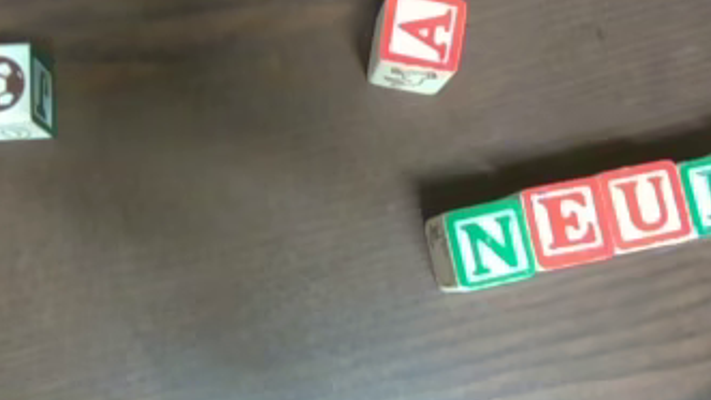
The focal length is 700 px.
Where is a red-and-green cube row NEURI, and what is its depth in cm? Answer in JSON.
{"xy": [572, 224], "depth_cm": 25.5}
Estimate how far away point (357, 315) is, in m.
0.280
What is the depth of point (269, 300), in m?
0.280
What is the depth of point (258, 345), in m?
0.278
